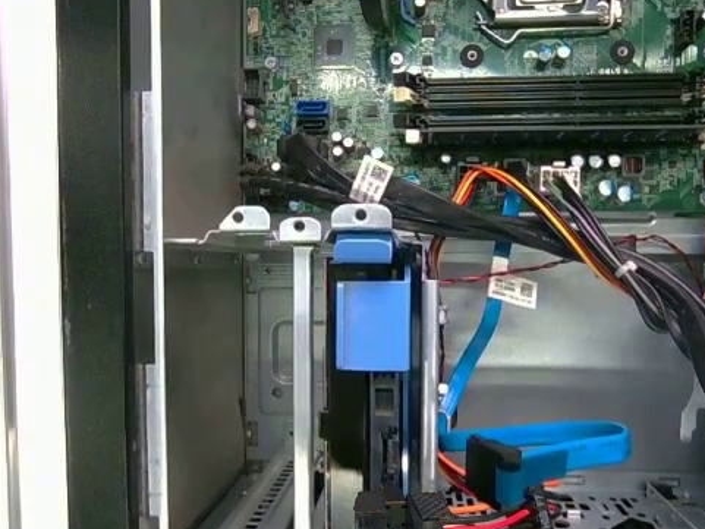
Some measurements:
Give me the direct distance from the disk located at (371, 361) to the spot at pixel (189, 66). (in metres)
Best guess: 0.15 metres.

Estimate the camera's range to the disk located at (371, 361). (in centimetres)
Around 17 centimetres.

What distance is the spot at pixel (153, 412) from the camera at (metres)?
That's 0.17 metres.

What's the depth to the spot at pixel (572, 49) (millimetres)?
That's 298 millimetres.

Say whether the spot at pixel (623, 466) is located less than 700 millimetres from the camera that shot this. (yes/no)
yes

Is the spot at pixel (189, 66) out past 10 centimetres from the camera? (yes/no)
yes

